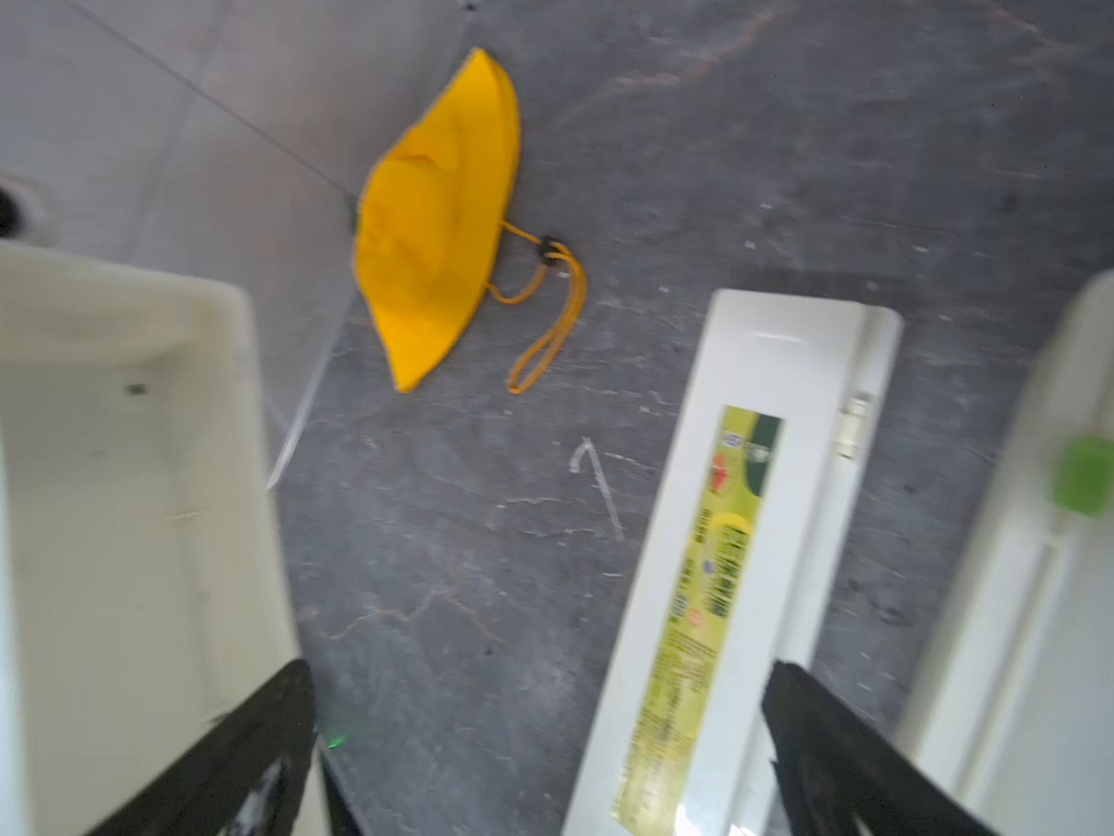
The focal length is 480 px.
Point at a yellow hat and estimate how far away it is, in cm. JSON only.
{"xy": [437, 217], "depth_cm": 43.2}
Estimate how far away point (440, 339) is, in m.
0.421
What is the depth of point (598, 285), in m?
0.356
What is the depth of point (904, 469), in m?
0.239
